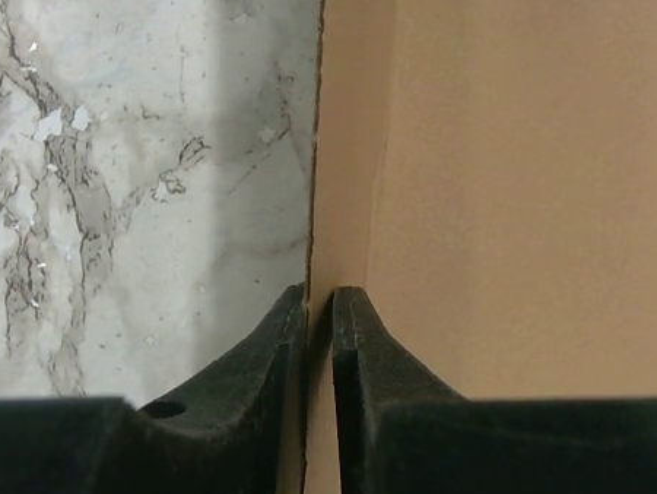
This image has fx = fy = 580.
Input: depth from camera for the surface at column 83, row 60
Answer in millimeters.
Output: Approximately 206 millimeters.
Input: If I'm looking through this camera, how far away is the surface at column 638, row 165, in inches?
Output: Estimated at 8.0 inches.
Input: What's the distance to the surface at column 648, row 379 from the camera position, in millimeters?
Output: Estimated at 220 millimeters.
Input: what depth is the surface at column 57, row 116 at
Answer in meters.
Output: Maybe 0.208 meters.
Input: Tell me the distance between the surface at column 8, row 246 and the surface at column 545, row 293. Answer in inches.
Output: Somewhere around 7.7 inches.
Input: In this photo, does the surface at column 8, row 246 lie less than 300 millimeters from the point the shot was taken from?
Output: Yes.
